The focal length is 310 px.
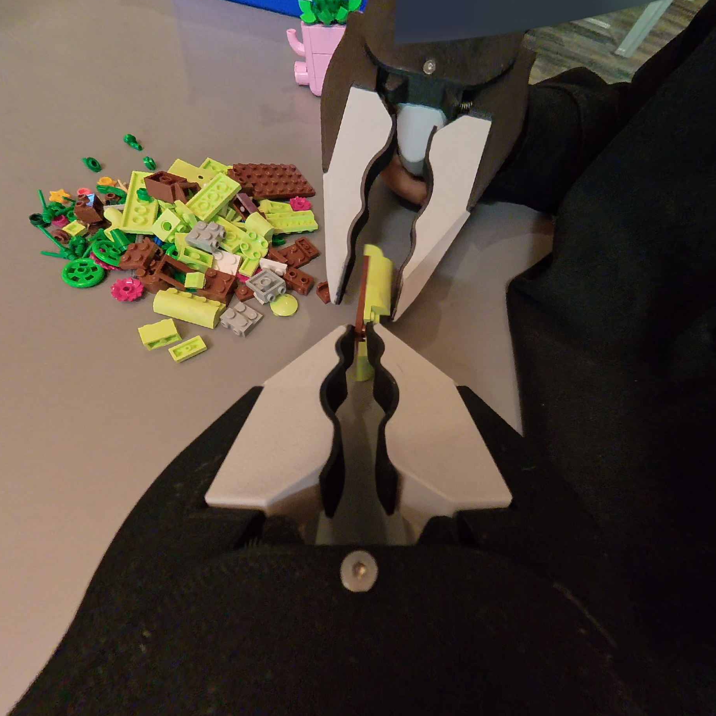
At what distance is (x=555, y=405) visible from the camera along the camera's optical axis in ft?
0.56

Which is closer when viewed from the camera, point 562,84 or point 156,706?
point 156,706

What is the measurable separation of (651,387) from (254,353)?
0.20 meters

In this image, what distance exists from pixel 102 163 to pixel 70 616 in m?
0.25

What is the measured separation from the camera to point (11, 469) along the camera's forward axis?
0.438ft

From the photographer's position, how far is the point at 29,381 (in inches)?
5.86

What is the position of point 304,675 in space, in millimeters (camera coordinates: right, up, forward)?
(-7, -41, 40)

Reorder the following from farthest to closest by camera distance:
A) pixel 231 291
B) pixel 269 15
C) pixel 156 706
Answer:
pixel 269 15 > pixel 231 291 > pixel 156 706

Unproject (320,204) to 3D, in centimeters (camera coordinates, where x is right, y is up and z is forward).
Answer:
(-2.7, 11.4, 23.4)

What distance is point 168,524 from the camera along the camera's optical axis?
61 mm

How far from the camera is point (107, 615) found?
0.05 metres

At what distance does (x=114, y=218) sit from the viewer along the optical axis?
18.2 centimetres

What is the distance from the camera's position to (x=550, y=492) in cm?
6.5

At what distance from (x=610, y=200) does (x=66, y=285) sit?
311mm

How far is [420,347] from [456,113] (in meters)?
0.12

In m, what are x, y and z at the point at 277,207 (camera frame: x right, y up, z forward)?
(-0.053, 0.101, 0.212)

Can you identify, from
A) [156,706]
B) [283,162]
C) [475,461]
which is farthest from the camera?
[283,162]

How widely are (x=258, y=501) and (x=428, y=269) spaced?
0.13m

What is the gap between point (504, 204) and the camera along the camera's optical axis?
273mm

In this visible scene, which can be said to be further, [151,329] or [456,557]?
[151,329]

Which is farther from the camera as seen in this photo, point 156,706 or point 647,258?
point 647,258

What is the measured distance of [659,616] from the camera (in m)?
0.11

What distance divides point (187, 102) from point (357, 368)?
263 mm
